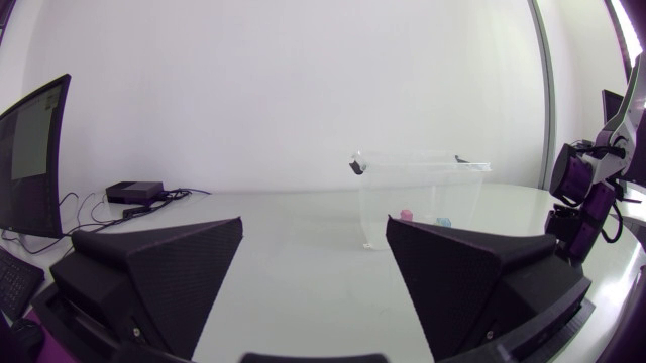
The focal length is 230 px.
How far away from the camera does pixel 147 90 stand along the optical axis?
71.1 centimetres

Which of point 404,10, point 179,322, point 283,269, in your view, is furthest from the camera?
point 404,10

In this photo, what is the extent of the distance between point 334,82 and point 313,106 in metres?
0.114

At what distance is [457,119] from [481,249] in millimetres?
963

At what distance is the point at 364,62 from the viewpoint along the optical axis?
744mm

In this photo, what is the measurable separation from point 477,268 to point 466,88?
1.017 meters

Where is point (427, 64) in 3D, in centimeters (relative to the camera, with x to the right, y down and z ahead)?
(44.5, -39.2, 75.3)

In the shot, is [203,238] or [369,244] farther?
[369,244]

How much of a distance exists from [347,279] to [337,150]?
519mm

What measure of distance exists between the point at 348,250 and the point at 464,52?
934 mm

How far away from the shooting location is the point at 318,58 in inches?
28.91

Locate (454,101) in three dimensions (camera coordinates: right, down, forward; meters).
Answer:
(0.580, -0.260, 0.788)

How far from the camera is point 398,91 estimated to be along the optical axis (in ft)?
2.527

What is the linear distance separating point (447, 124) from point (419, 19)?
0.446 meters

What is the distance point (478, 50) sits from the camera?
74.5 centimetres

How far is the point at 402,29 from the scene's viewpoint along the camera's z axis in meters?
0.722

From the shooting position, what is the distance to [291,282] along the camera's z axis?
33.9cm

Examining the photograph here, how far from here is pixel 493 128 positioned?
2.690 ft

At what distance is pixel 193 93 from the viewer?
0.731 m

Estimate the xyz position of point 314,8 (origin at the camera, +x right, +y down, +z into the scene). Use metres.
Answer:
(0.003, -0.567, 0.693)

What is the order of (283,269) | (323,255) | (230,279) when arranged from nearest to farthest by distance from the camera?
(230,279) < (283,269) < (323,255)

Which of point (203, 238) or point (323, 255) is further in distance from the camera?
point (323, 255)

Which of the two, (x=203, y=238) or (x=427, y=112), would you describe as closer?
(x=203, y=238)
